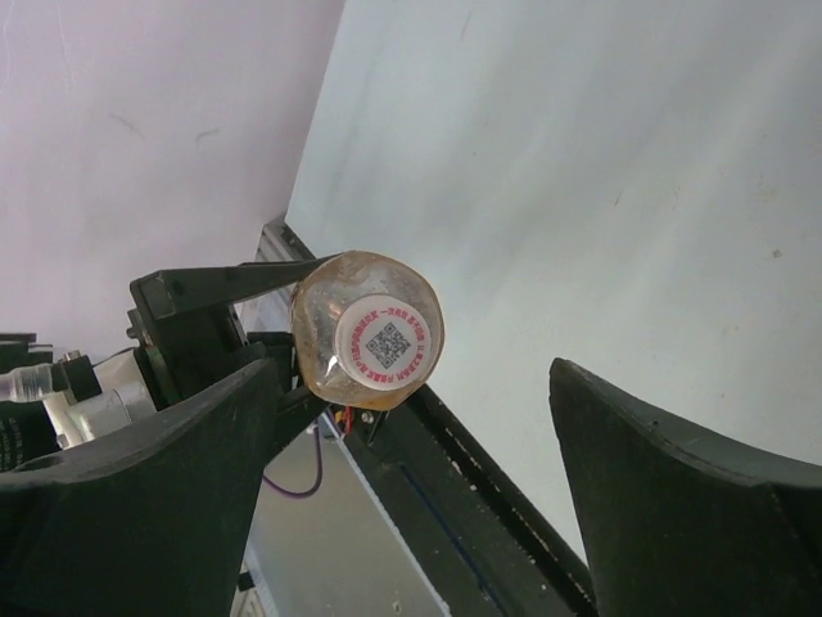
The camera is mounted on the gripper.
- Gripper pointing at the bottle with under 10 mm of offset from its axis?
- No.
- Gripper pointing at the white cap with under 45 mm of offset from its axis?
- Yes.
- In the direction the fingers point, how far is the white cap ahead of the jaws (mm)? Reply in plain English.
- Still 34 mm.
